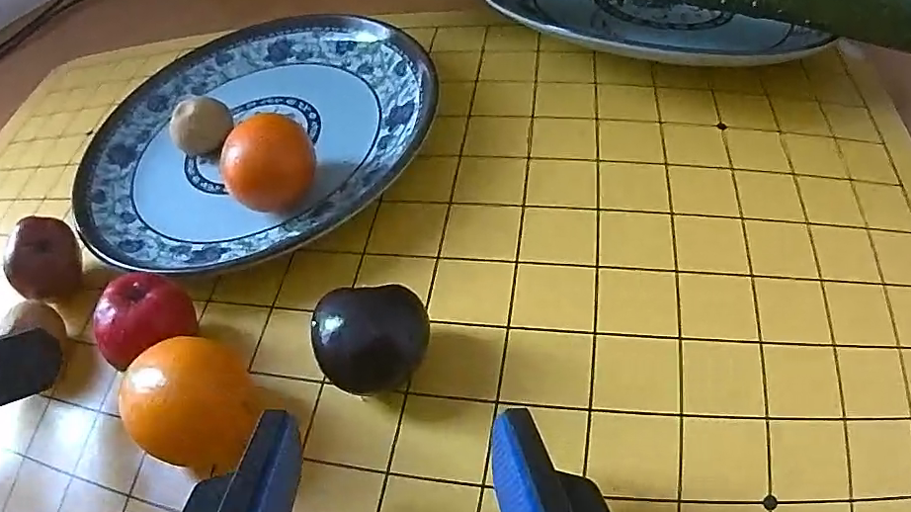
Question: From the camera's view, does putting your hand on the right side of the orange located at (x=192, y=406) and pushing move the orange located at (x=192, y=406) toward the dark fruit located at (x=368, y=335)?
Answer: no

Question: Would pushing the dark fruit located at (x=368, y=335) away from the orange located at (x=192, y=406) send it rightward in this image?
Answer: yes

